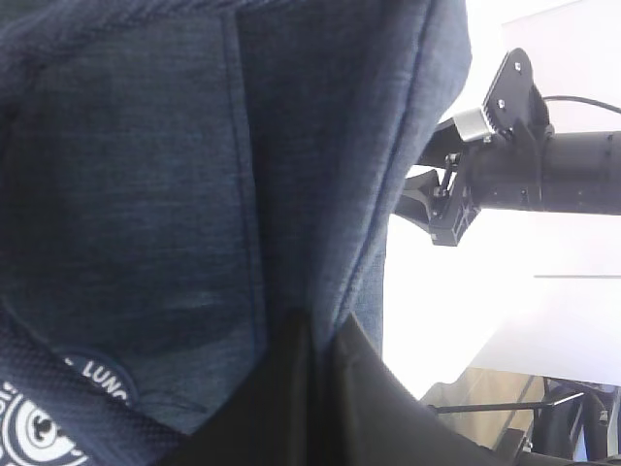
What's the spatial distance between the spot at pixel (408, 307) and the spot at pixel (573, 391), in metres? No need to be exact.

approx. 1.63 m

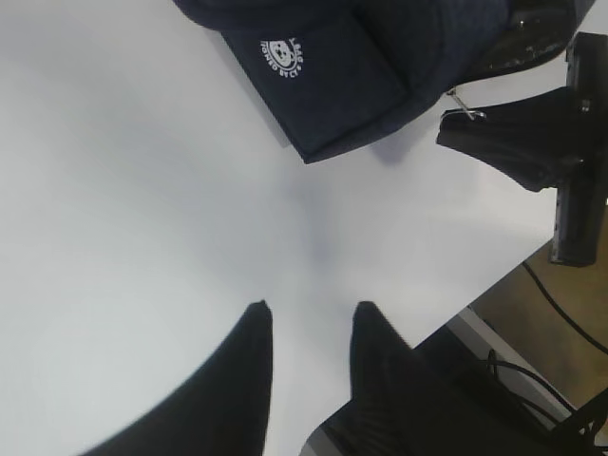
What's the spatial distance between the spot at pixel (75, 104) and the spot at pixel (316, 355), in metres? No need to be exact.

approx. 0.26 m

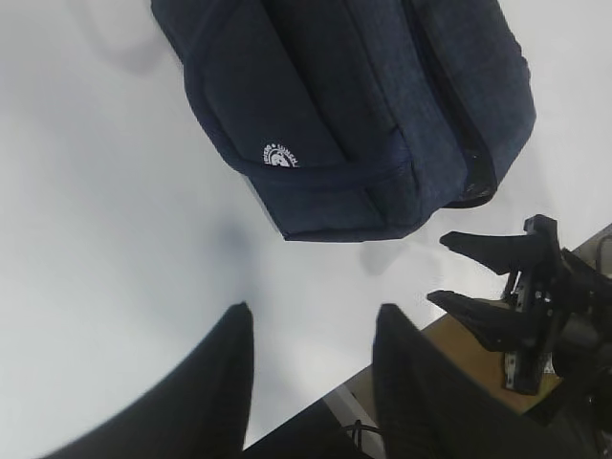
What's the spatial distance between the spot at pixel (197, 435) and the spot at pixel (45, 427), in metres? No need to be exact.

approx. 0.34 m

